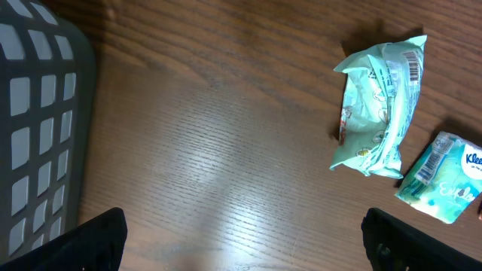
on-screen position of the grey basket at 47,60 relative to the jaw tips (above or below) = above
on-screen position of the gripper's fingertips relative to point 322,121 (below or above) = below
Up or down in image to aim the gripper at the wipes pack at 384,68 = up
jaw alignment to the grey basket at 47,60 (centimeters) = left: 12.8, then up: 4.7
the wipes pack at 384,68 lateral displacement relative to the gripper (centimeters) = right: 10.7
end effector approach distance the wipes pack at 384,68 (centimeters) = 11.5
